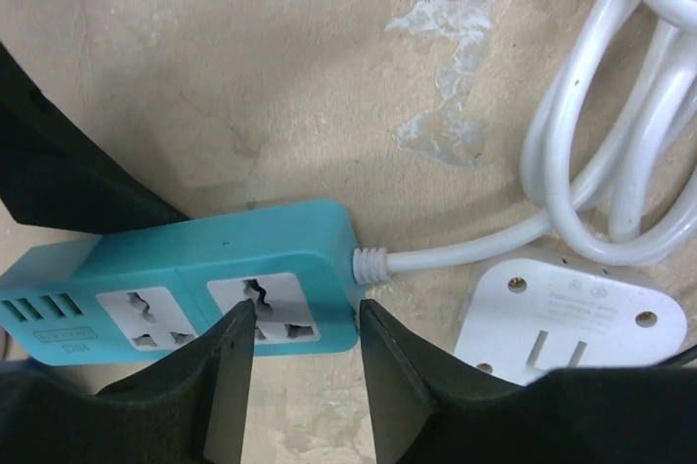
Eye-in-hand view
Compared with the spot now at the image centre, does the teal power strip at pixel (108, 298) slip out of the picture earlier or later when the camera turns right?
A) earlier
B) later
A) earlier
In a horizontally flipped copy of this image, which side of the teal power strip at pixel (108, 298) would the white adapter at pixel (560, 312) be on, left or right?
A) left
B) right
A) left
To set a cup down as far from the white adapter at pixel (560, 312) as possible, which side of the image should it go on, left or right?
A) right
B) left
B) left
